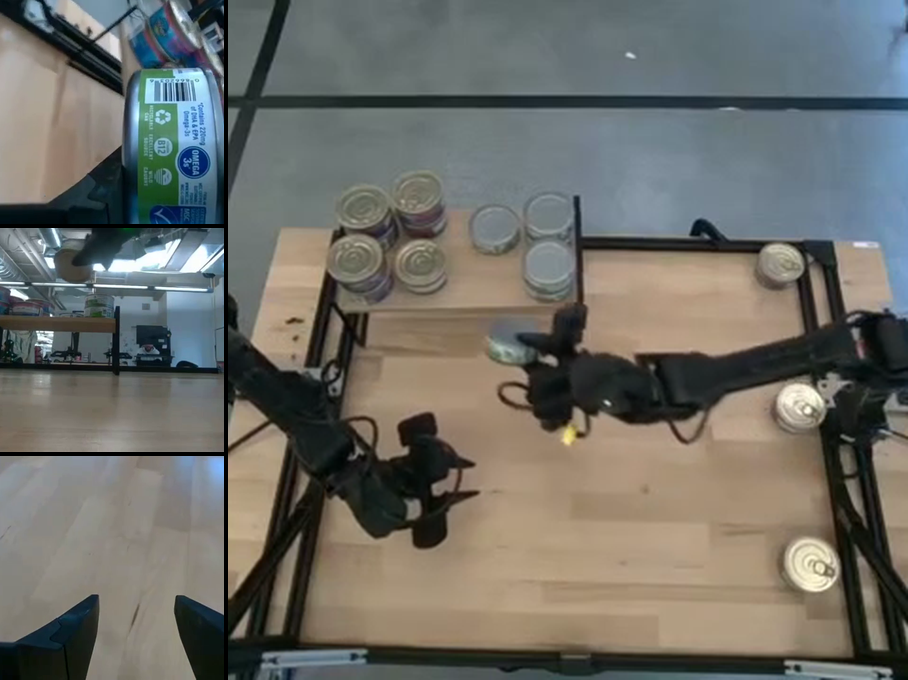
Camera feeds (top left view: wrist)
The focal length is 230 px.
[INFO] distance from camera to the point at (84, 124) (centimetres): 43.5
[INFO] camera depth of the point at (191, 134) (centimetres): 7.8
[INFO] the rims at (131, 165) camera distance (centimetres): 8.1
[INFO] straight-line distance the point at (146, 202) to the rims at (131, 165) (centimetres): 1.3
[INFO] farthest of the point at (184, 180) and the point at (7, 27): point at (7, 27)
[INFO] measured depth of the point at (176, 104) (centimetres): 8.4
[INFO] measured depth of the point at (223, 31) (centimetres): 338.4
[INFO] the point at (146, 202) camera distance (centimetres): 7.9
